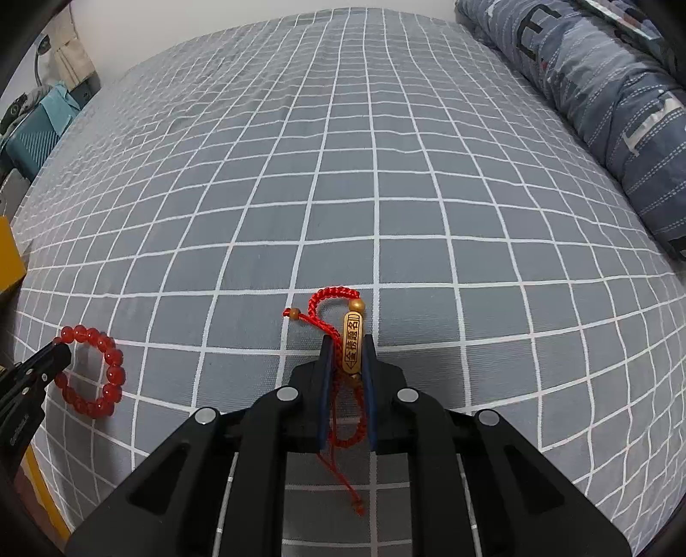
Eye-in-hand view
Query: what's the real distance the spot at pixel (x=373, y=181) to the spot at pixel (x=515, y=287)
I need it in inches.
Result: 5.3 in
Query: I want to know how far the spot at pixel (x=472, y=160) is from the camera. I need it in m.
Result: Approximately 0.219 m.
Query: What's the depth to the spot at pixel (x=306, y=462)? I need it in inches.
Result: The spot at pixel (x=306, y=462) sits about 4.2 in away.
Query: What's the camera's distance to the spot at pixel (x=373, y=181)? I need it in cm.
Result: It's about 20.1 cm away.
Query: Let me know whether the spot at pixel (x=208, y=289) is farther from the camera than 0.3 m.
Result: No
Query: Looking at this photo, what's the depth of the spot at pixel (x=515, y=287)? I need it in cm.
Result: The camera is 15.0 cm from the spot at pixel (x=515, y=287).
